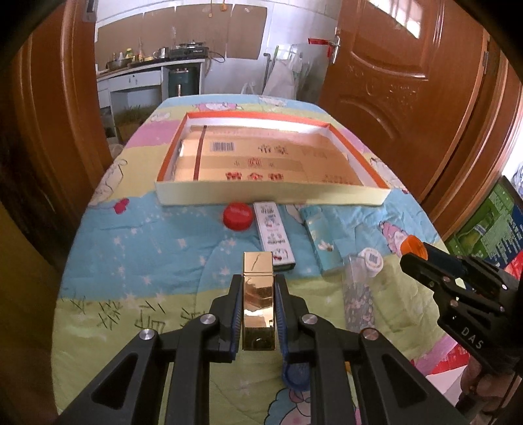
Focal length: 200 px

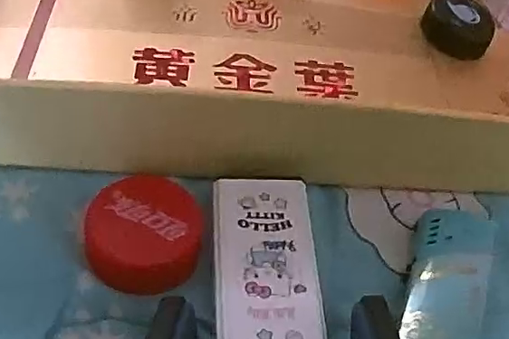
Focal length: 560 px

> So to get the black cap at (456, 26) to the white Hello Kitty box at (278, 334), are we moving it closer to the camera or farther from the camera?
closer
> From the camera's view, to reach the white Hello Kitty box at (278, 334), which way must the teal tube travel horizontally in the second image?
left
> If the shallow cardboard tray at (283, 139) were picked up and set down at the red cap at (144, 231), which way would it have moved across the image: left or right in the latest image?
left
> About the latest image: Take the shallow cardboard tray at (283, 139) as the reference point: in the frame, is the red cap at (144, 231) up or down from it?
down
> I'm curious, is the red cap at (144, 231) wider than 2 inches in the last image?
No.
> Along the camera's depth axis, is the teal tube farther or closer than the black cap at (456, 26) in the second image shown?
closer
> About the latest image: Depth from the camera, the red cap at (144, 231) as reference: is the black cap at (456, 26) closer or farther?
farther
